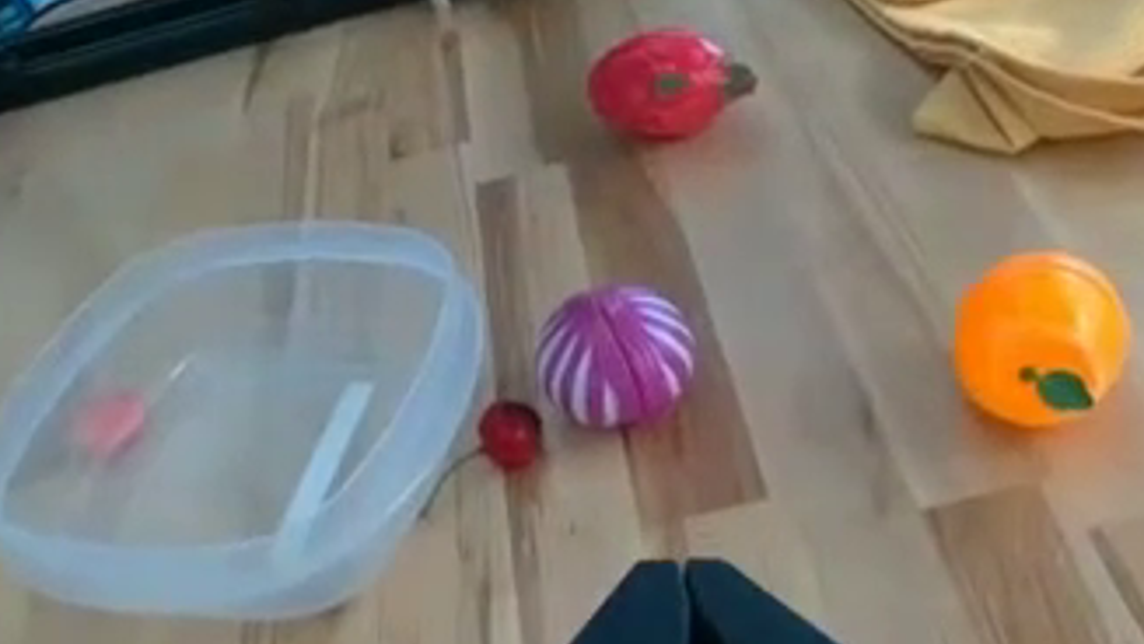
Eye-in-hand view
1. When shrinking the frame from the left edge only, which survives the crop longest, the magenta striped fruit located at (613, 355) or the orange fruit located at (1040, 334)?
the orange fruit
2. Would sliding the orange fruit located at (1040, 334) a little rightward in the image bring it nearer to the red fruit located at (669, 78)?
no
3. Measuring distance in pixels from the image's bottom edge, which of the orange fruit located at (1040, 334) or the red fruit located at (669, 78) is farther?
the red fruit
